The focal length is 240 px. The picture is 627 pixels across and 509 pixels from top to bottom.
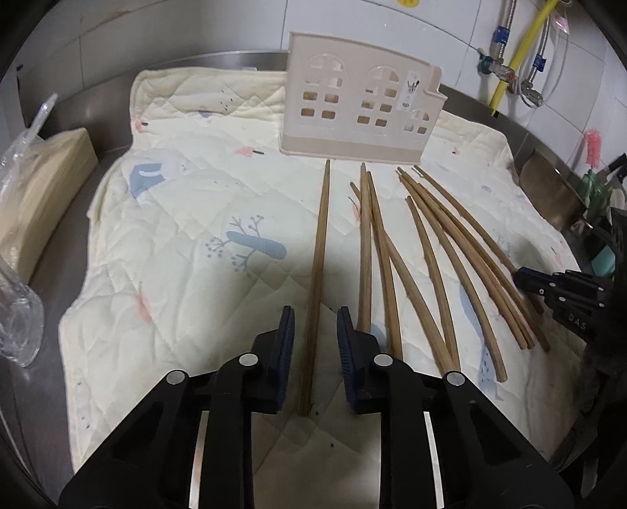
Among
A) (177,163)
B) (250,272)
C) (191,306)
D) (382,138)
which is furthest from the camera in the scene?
(382,138)

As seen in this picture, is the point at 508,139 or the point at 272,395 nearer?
the point at 272,395

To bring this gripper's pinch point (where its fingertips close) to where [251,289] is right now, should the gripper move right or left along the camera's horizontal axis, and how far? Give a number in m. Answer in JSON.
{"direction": "left", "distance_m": 0.041}

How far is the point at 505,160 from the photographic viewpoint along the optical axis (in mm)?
410

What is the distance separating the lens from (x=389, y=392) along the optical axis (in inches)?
2.25

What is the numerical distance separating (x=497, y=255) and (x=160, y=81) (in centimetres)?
45.3

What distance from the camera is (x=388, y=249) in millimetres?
187

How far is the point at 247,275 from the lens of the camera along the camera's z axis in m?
0.156

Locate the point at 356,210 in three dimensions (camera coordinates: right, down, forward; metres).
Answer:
(0.037, -0.038, 0.214)

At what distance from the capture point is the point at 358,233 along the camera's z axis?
0.197 meters

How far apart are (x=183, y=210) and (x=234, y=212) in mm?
47

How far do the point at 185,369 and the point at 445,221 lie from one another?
250 millimetres

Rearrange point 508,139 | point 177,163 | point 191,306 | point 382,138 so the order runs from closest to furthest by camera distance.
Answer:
point 191,306, point 177,163, point 382,138, point 508,139

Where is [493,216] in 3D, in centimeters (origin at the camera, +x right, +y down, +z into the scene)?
(23.7, -4.8, 25.7)

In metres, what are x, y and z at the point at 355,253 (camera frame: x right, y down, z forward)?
(0.030, 0.001, 0.182)

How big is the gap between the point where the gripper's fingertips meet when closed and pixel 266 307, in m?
0.033

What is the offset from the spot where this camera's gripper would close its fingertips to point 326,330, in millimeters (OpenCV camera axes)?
(6, 12, 11)

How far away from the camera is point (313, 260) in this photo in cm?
17.2

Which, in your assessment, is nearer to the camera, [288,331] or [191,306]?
[288,331]

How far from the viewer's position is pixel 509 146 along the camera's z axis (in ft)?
1.397

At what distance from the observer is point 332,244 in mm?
185

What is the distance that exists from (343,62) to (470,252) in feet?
0.718

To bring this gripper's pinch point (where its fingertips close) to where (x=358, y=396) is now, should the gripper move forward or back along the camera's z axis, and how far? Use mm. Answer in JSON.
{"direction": "back", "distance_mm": 70}

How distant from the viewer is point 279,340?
0.085 m

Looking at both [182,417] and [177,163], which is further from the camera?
[177,163]

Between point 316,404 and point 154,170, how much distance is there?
25.2 cm

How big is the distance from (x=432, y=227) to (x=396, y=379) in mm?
188
